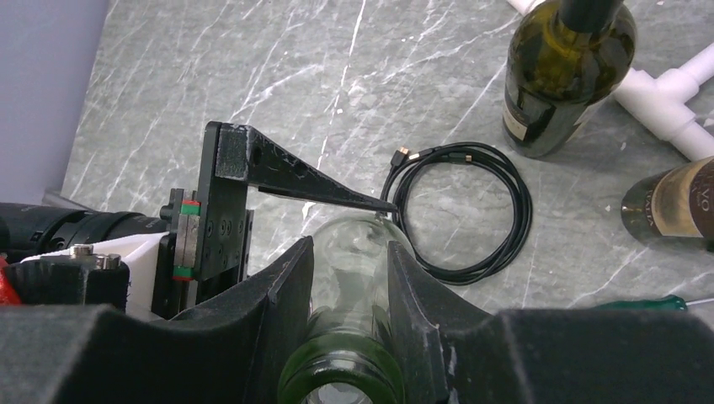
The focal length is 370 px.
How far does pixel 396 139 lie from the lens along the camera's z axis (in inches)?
18.12

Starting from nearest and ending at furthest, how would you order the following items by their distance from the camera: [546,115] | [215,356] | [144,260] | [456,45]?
[215,356], [144,260], [546,115], [456,45]

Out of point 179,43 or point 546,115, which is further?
point 179,43

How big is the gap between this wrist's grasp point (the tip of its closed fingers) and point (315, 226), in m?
0.34

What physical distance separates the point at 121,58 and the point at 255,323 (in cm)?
75.0

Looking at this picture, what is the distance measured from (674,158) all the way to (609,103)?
83 mm

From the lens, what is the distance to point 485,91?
0.43m

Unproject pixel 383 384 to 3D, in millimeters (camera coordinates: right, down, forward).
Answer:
(5, 49, 97)

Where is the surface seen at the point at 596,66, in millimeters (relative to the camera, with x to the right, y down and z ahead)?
(138, -79, 214)

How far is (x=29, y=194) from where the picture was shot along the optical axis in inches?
25.55

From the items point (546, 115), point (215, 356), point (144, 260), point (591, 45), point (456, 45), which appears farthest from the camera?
point (456, 45)

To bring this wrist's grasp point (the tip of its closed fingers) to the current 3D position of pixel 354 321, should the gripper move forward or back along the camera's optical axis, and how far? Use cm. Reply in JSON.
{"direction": "back", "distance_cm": 2.6}

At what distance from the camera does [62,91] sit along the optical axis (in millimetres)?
647

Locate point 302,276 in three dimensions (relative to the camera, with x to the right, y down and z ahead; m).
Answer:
(-0.020, 0.025, 0.120)

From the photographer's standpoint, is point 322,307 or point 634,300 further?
point 634,300

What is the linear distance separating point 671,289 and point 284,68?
52.8 centimetres

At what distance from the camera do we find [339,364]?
9.9 cm

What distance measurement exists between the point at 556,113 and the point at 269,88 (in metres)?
0.40

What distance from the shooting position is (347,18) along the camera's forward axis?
0.50 m

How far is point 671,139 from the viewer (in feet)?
1.14

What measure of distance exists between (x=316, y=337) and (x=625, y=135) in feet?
1.34

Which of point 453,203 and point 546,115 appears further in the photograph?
point 453,203

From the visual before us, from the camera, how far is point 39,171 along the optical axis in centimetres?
65.3

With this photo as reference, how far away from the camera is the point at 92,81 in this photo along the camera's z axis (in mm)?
661

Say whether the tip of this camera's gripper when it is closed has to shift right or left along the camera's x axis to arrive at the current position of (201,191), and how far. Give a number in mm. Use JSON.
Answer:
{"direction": "left", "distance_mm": 56}

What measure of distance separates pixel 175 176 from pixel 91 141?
8.48 inches

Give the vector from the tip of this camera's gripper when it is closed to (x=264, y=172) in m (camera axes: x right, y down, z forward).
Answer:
(-0.035, -0.030, 0.002)
